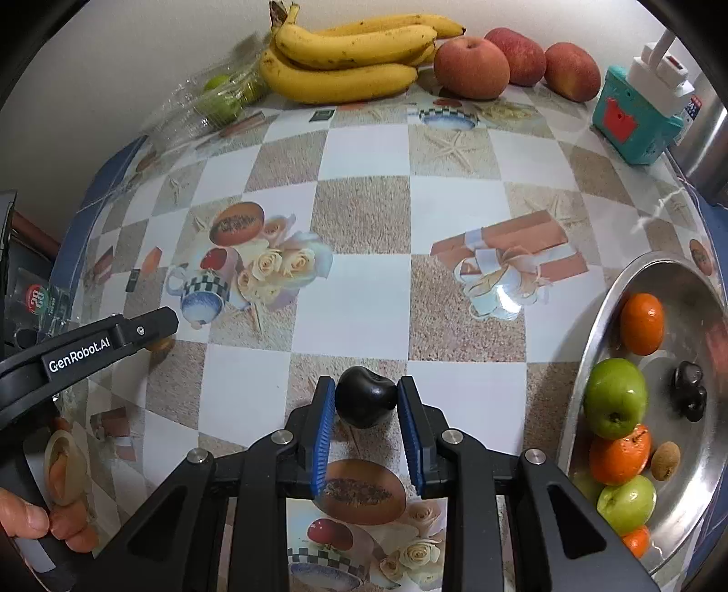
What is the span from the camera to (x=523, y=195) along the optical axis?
0.506 ft

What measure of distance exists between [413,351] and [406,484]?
7.2 centimetres

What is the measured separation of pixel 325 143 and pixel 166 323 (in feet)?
0.59

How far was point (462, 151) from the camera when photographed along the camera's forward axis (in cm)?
17.2

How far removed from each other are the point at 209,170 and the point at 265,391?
219 mm

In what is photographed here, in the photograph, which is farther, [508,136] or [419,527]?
[508,136]

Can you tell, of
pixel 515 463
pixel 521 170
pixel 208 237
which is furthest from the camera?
pixel 208 237

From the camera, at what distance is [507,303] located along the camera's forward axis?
0.14 m

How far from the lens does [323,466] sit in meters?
0.07

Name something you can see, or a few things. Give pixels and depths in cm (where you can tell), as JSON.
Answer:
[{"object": "small brown fruit", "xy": [665, 460]}, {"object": "metal bowl", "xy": [592, 337], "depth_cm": 9.7}, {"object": "teal box", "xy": [633, 119]}]

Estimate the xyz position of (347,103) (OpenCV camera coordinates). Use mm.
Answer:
(-14, -200, 211)

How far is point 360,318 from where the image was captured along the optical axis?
15.4 centimetres

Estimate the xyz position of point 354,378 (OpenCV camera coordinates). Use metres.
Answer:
(-0.003, 0.028, 0.118)

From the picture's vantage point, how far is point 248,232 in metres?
0.19

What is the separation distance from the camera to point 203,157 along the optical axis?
0.751ft

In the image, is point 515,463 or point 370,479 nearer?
point 515,463

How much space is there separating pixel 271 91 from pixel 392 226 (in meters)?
0.27

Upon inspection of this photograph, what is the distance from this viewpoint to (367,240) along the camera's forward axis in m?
0.17
